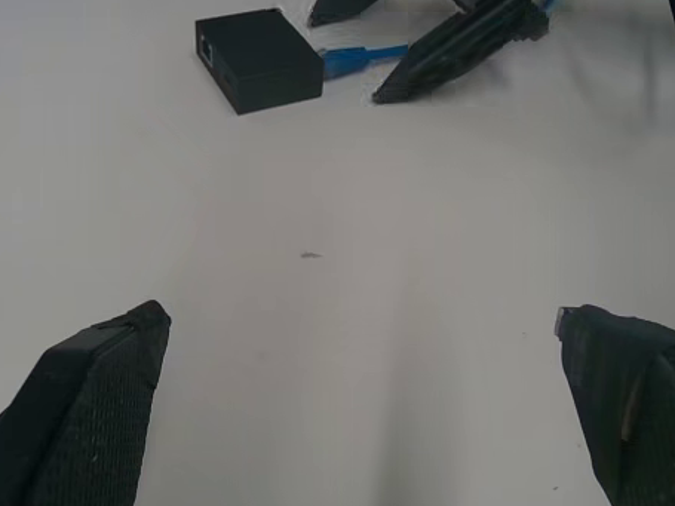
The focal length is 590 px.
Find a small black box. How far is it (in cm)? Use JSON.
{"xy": [261, 64], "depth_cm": 25.9}
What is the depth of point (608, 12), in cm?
34.8
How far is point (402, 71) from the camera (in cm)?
26.7
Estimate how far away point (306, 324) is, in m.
0.194
